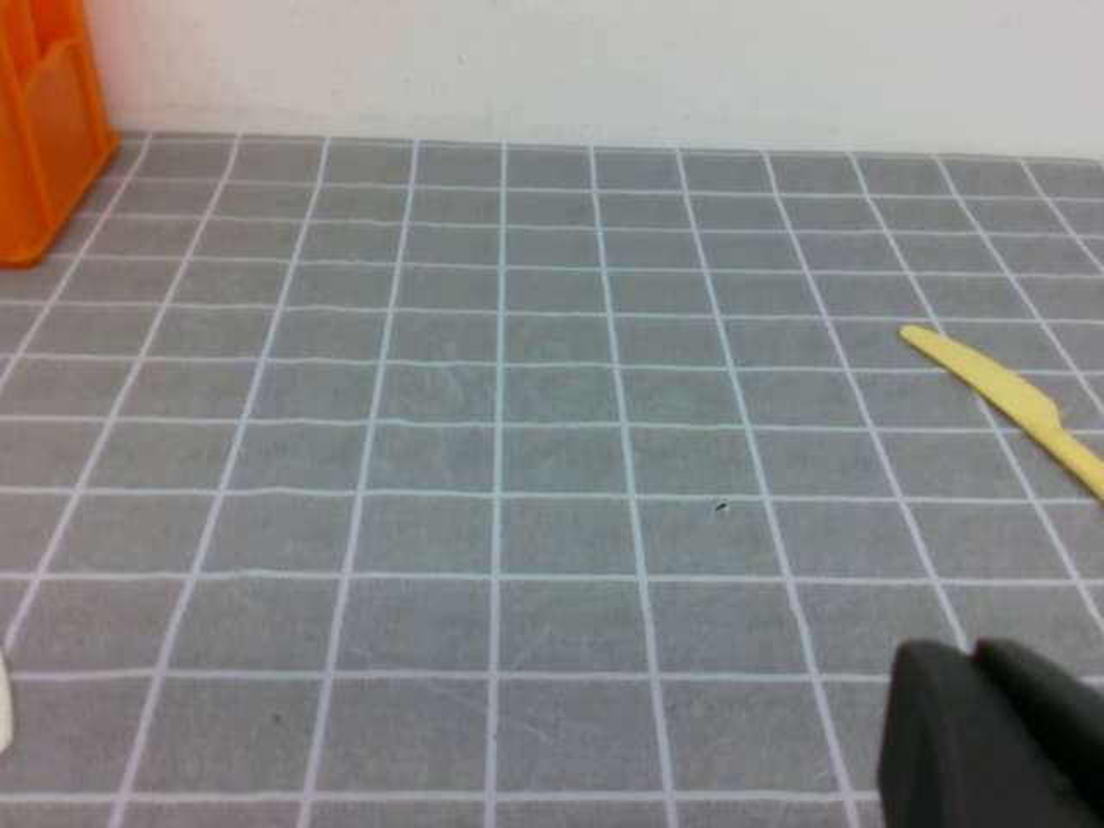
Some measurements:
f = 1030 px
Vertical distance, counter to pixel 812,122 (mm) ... 17
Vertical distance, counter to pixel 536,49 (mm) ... 52
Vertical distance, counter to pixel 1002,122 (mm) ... 19
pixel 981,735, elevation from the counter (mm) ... 180
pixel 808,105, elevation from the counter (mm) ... 26
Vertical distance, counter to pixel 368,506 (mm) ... 0
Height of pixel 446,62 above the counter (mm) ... 44
